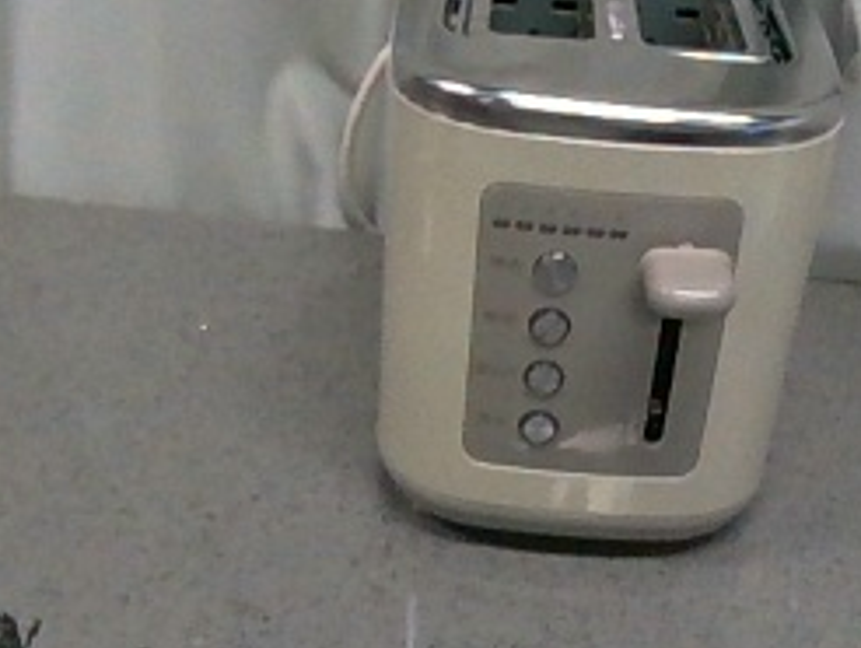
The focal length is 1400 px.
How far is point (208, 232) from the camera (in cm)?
73.9
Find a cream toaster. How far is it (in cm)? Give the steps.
Location: (614, 75)
Edges: (383, 207), (813, 235)
Size in the image = √((813 − 383)² + (235 − 207)²) = 431 px
True size ≈ 14.2 cm
Distance from the camera = focal length × true size ÷ size in the image = 1400 × 14.2 ÷ 431 = 46.1 cm
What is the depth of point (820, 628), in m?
0.504
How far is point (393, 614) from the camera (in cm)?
49.7
